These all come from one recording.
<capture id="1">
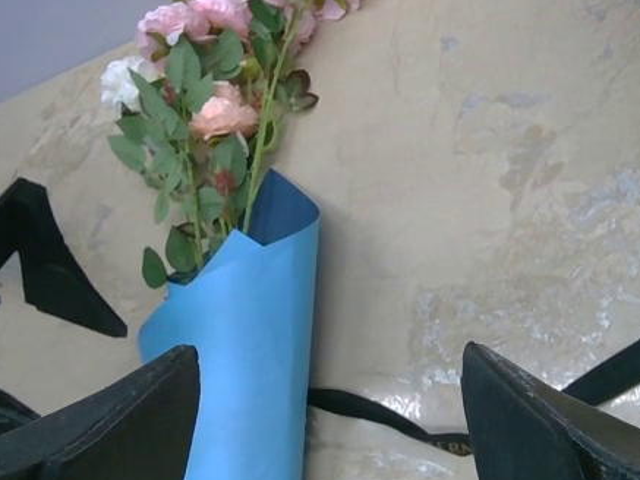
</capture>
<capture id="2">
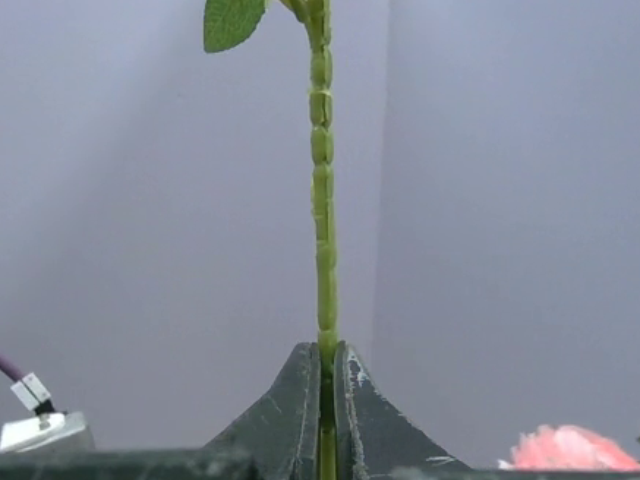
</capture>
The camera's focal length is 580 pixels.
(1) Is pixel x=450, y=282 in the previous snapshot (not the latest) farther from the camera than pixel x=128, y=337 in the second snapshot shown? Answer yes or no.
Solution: no
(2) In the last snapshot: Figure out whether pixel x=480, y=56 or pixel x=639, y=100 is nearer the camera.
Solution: pixel x=639, y=100
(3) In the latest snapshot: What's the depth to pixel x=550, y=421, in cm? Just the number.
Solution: 60.4
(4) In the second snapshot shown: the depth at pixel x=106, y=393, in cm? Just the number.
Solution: 59.8
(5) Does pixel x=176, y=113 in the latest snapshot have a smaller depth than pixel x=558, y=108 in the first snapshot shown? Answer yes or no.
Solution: no
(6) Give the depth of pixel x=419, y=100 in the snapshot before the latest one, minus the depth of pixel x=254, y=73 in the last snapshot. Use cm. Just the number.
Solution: -15.0
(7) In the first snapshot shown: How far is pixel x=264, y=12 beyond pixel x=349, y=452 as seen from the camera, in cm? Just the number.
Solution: 12.7
